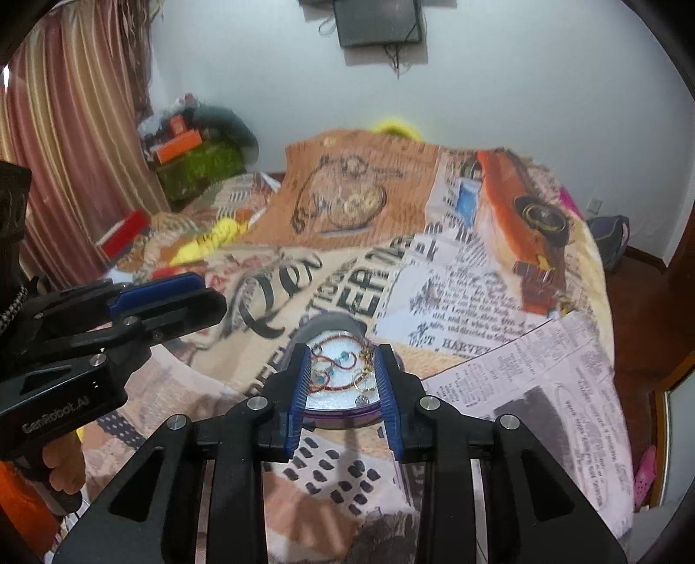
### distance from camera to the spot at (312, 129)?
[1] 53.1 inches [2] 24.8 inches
1

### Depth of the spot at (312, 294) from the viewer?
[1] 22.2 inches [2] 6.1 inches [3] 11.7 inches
3

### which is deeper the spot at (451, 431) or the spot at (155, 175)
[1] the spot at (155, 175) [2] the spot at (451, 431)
1

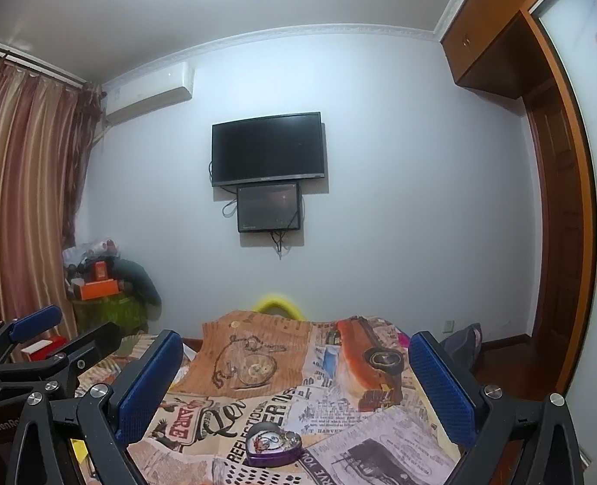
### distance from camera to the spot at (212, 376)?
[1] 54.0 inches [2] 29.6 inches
2

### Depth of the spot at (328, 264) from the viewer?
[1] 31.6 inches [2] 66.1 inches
2

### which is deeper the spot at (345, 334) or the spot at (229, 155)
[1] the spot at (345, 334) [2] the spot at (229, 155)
2

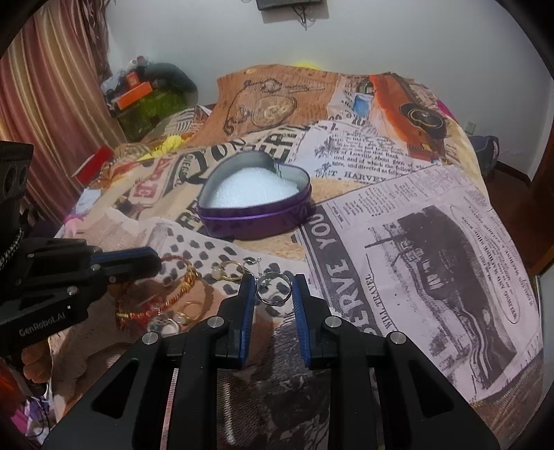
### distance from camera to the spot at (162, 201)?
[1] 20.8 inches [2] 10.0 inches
2

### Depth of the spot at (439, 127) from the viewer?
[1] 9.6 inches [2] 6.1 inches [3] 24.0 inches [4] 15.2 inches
4

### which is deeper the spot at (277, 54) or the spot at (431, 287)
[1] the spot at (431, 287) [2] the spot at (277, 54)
2

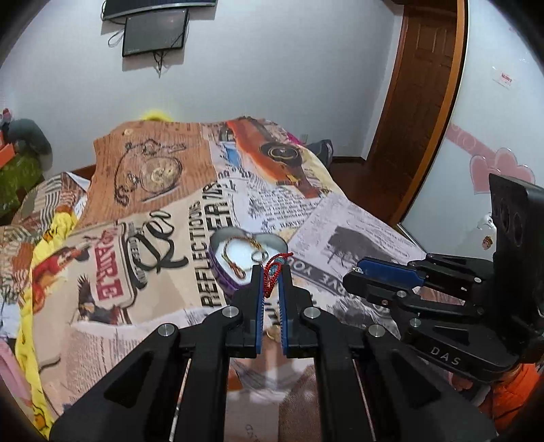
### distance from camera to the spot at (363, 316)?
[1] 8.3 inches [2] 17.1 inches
1

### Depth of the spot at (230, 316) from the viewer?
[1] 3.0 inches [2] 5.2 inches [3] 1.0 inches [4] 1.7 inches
1

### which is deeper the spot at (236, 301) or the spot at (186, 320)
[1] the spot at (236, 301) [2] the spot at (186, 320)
2

